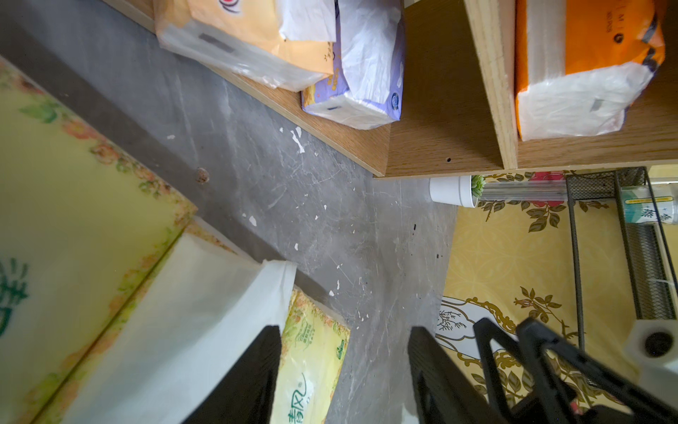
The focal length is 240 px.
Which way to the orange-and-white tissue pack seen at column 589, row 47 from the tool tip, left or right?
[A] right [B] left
A
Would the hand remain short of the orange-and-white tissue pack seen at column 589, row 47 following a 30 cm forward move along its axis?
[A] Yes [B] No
B
